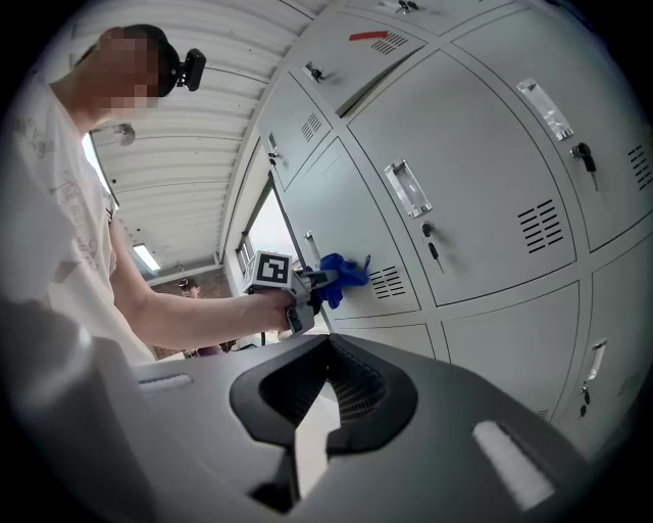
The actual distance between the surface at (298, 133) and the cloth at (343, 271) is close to 42.2 centimetres.
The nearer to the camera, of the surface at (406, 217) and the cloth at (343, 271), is the surface at (406, 217).
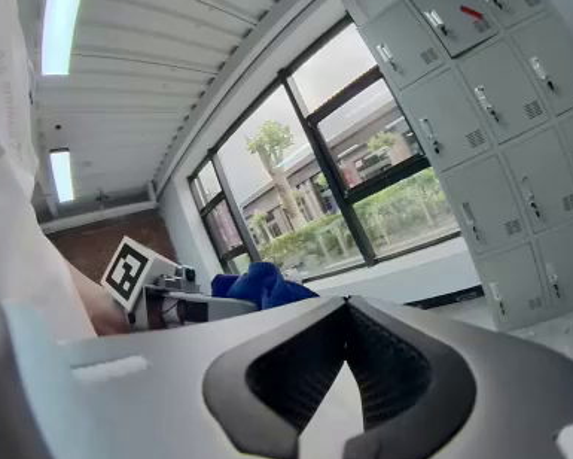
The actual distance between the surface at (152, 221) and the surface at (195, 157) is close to 176.5 centimetres.
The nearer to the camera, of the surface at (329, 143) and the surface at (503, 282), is the surface at (503, 282).
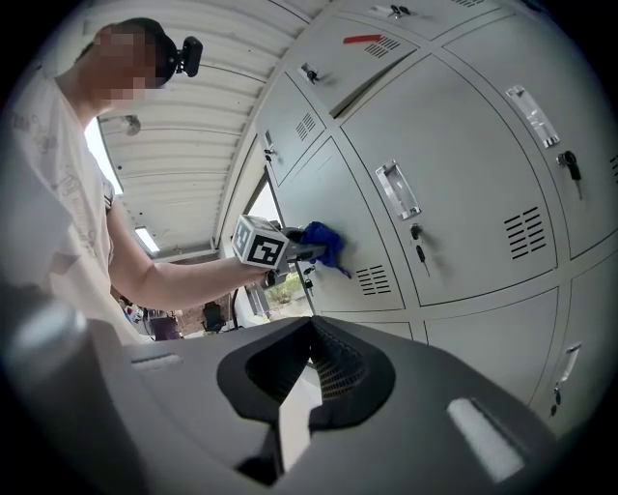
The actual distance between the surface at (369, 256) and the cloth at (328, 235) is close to 9.8 centimetres.
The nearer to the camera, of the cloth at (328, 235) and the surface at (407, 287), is the surface at (407, 287).
